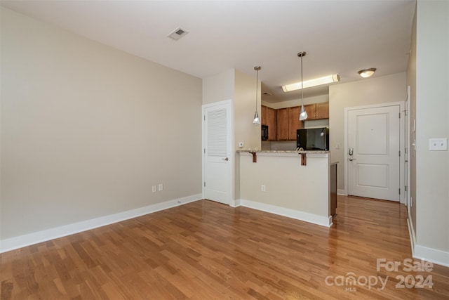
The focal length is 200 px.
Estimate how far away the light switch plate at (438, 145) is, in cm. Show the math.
Endpoints: (428, 144), (447, 144)
Physical size ≈ 17.7 cm
Apparent size = 447 - 428 = 19 px
Depth = focal length * physical size / apparent size = 200 * 17.7 / 19 = 186.3 cm
